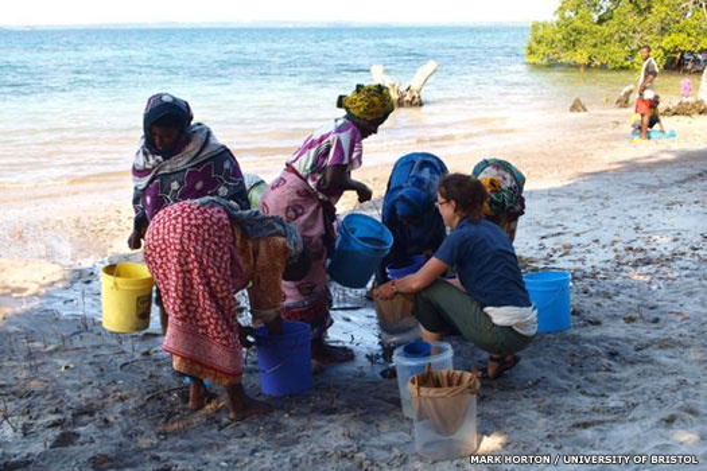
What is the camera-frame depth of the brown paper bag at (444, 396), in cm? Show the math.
Opposite edges: (444, 369), (444, 435)
Actual span across the view ≈ 26.0 cm
Span in the image = 435 − 369 = 66 px
Focal length ≈ 840 px
Distance = focal length × actual span ÷ span in the image = 840 × 26.0 ÷ 66 = 330.9 cm
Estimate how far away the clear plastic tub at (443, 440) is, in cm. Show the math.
Opposite edges: (412, 426), (477, 426)
Actual span across the view ≈ 25.7 cm
Span in the image = 477 − 412 = 65 px
Distance = focal length × actual span ÷ span in the image = 840 × 25.7 ÷ 65 = 332.1 cm
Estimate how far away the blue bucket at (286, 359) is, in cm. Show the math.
Opposite edges: (284, 321), (284, 396)
Actual span across the view ≈ 37.3 cm
Span in the image = 396 − 321 = 75 px
Distance = focal length × actual span ÷ span in the image = 840 × 37.3 ÷ 75 = 417.8 cm
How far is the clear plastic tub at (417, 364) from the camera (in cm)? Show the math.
Opposite edges: (452, 346), (401, 407)
Actual span across the view ≈ 36.3 cm
Span in the image = √((452 − 401)² + (407 − 346)²) = 80 px
Distance = focal length × actual span ÷ span in the image = 840 × 36.3 ÷ 80 = 381.1 cm
